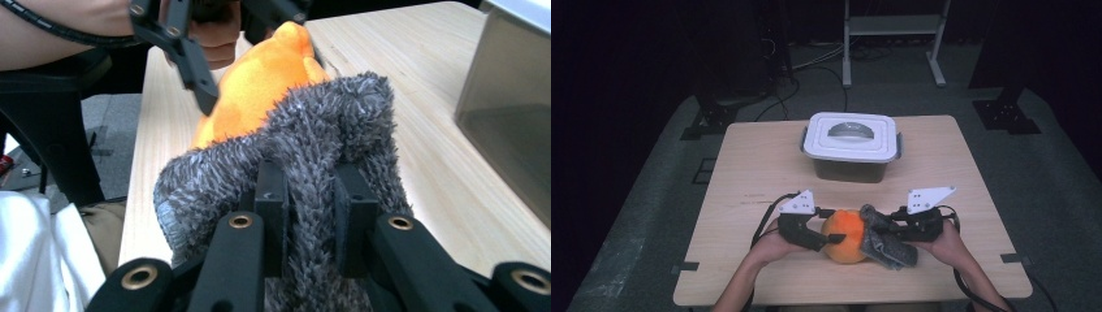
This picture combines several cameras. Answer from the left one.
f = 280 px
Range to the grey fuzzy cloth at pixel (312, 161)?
It's roughly 8.2 cm from the lens.

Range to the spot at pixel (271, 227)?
It's roughly 7.2 cm from the lens.

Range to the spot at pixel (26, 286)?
It's roughly 23.2 cm from the lens.

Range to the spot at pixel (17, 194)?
It's roughly 31.3 cm from the lens.

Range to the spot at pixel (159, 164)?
It's roughly 28.4 cm from the lens.

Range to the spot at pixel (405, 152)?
It's roughly 27.7 cm from the lens.

